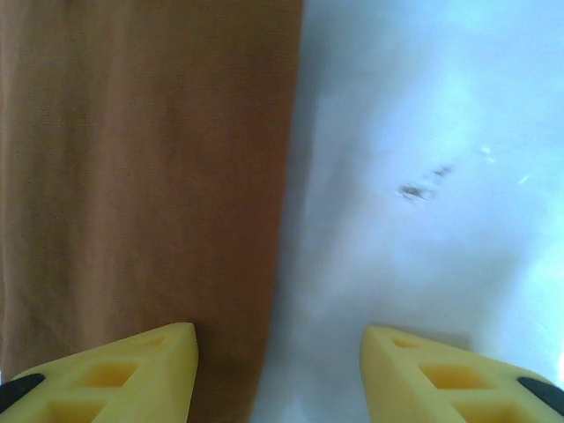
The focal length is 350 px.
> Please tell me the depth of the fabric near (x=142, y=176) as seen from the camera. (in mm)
The depth at the fabric near (x=142, y=176) is 98 millimeters.
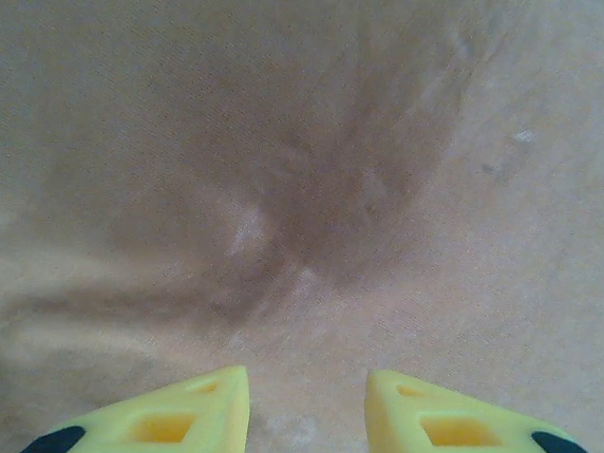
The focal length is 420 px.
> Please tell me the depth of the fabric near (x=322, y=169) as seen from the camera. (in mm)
The depth at the fabric near (x=322, y=169) is 143 millimeters.
